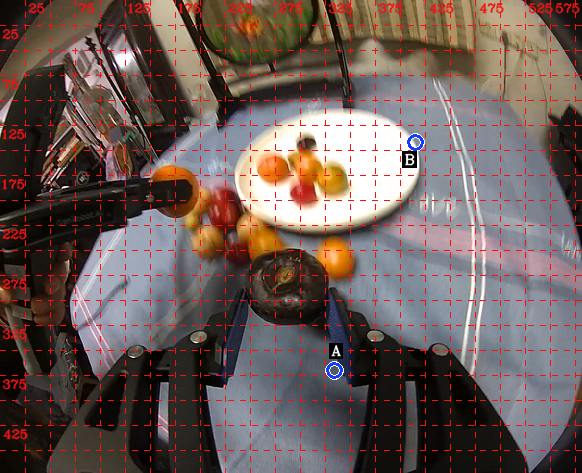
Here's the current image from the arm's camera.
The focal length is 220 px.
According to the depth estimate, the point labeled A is 164 mm from the camera.
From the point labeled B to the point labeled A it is 329 mm.
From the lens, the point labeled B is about 285 mm away.
